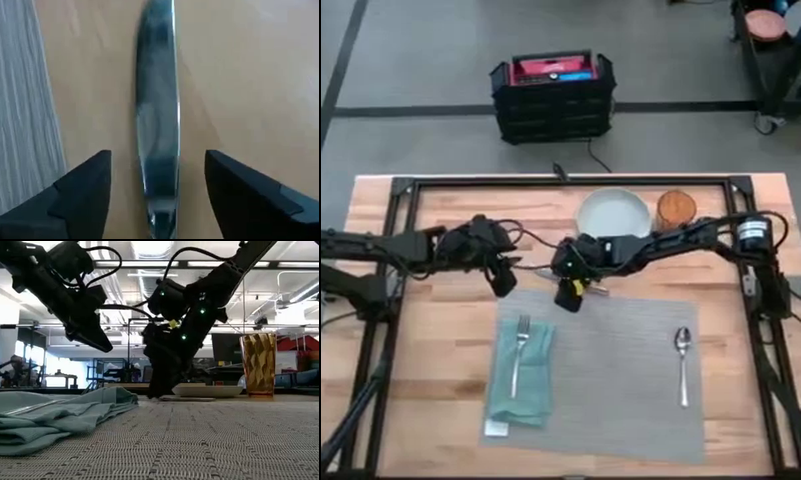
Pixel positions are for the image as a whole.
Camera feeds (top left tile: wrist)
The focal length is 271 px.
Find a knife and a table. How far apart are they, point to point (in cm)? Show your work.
Knife: pixel (156, 112), depth ≈ 12.7 cm
Table: pixel (274, 68), depth ≈ 14.2 cm
Gap in the image plane ≈ 6.8 cm
Depth gap = 14.2 − 12.7 = 1.5 cm
Total distance = √(gap in the image plane² + depth gap²) = √(6.8² + 1.5²) = 7.0 cm
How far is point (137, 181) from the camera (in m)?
0.125
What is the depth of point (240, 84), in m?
0.140
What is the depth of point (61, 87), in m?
0.138
